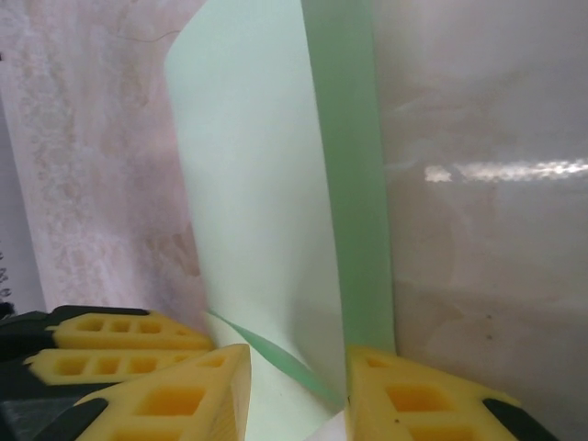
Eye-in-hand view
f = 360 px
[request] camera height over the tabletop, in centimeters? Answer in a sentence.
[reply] It's 7.7 centimeters up.
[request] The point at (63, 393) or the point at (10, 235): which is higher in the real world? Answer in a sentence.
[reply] The point at (63, 393) is higher.
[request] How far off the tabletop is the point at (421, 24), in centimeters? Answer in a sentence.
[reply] It's 0.0 centimeters up.
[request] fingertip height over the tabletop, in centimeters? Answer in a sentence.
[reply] The tips are 1.9 centimeters up.
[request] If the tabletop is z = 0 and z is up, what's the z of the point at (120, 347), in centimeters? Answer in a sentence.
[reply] Its height is 3.9 centimeters.
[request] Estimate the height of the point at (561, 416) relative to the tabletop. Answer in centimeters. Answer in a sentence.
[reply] It's 0.0 centimeters up.
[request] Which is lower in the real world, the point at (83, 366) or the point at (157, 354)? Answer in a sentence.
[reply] It's the point at (157, 354).
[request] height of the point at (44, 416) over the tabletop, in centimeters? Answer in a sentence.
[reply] Its height is 6.8 centimeters.
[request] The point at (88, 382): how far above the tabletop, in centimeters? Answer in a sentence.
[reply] Its height is 5.5 centimeters.
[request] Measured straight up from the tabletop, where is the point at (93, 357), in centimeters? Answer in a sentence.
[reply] Its height is 4.9 centimeters.
